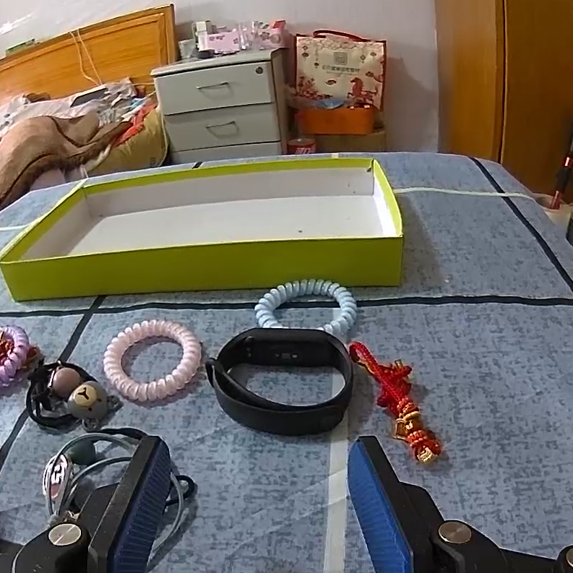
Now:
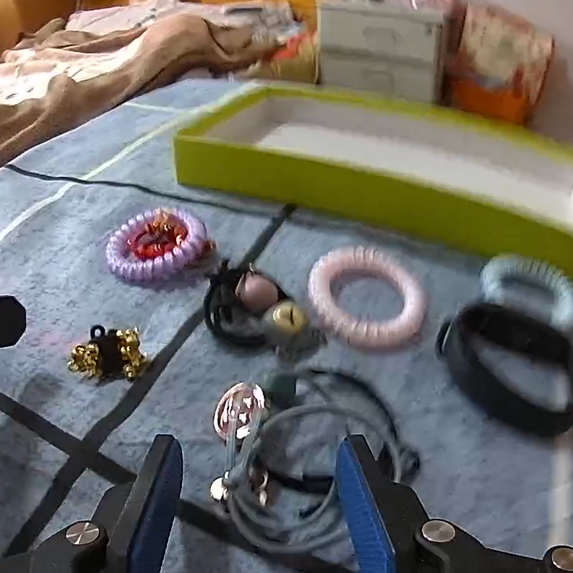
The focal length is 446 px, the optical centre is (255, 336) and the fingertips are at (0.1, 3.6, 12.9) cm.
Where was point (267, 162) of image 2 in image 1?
[75, 265]
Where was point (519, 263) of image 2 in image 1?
[293, 285]
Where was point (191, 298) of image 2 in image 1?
[23, 397]
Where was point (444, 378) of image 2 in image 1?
[218, 408]
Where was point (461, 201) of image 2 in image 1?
[239, 246]
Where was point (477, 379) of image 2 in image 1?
[238, 403]
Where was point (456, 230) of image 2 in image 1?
[238, 273]
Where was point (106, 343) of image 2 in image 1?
out of view
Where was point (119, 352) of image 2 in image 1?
out of view
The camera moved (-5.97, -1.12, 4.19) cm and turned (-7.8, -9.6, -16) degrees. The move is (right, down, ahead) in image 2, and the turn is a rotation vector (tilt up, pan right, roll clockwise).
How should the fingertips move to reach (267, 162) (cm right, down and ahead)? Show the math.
In image 1: (75, 265)
Lens distortion: too large to triangulate
Depth by eye ≈ 23.5 cm
Right of the camera ≈ 0.7 cm
Down from the camera ≈ -9.7 cm
Offset = (right, down, depth) - fingertips = (0.7, -9.7, 23.5) - (0.1, 3.6, 12.9) = (0.6, -13.3, 10.6) cm
Would the fingertips close on that exact spot? no
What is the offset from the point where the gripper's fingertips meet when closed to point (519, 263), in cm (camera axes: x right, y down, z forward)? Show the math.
In image 1: (293, 285)
Lens distortion: too large to triangulate
Depth by eye ≈ 19.6 cm
Right of the camera ≈ 13.4 cm
Down from the camera ≈ -3.7 cm
Offset = (right, down, depth) - fingertips = (13.4, -3.7, 19.6) - (0.1, 3.6, 12.9) = (13.3, -7.3, 6.7) cm
Would the fingertips close on that exact spot? no
